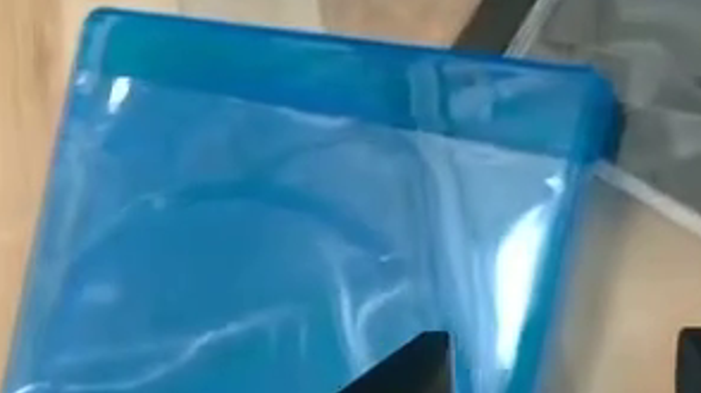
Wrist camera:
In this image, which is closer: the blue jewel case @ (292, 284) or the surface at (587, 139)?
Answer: the surface at (587, 139)
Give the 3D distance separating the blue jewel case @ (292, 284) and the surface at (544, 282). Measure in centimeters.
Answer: 5.4 cm
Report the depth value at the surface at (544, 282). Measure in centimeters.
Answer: 13.9 cm
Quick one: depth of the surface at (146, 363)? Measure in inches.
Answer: 6.9 in
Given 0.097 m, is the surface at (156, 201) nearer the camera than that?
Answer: no
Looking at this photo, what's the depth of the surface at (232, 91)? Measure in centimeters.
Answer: 18.0 cm
